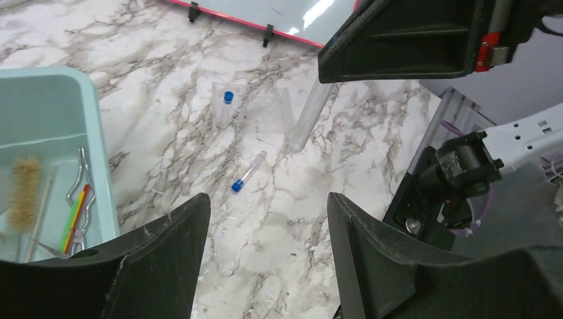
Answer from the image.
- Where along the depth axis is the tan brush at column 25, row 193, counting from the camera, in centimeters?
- It's about 35 centimeters away.
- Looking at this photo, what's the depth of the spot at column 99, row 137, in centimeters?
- Maybe 27 centimeters.
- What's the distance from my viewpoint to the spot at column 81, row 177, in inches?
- The depth is 15 inches.
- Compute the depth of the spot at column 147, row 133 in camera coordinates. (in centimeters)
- It's 44 centimeters away.
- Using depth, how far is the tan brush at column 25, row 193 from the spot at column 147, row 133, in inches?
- My estimate is 6 inches.
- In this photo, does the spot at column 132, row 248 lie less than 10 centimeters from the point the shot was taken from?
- yes
